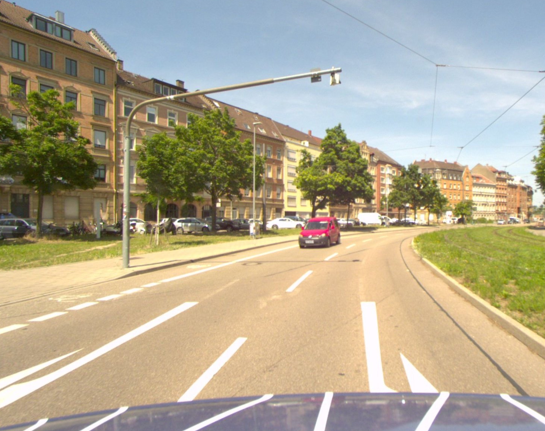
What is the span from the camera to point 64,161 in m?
21.1

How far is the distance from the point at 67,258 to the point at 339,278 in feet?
37.2

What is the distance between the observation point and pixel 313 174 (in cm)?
3989

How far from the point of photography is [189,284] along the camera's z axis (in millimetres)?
9858

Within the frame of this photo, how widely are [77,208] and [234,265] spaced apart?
30506 mm

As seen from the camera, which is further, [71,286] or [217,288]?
[71,286]

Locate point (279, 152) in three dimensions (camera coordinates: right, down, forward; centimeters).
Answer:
(196, -1080, 5963)

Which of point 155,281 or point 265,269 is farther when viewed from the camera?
point 265,269

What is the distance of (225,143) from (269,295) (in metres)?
21.1

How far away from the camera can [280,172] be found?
5943 cm

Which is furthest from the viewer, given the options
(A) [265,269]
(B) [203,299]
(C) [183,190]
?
(C) [183,190]

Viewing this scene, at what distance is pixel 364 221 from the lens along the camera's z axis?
53.4 m

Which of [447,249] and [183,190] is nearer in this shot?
[447,249]

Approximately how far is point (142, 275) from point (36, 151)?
13395mm

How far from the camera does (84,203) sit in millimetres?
38687

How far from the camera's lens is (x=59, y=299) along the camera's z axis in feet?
28.8

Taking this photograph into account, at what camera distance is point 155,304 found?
7.66 metres

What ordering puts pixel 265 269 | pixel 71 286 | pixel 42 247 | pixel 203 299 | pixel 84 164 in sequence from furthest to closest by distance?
pixel 84 164 → pixel 42 247 → pixel 265 269 → pixel 71 286 → pixel 203 299

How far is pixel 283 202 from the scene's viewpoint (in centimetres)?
5967

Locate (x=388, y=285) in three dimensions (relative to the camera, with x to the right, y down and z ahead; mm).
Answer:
(2906, 1721, 7974)

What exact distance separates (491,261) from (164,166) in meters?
16.4

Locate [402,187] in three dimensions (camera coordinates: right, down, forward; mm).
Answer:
(23121, -4930, 56666)

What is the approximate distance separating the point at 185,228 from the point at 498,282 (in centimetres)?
2980
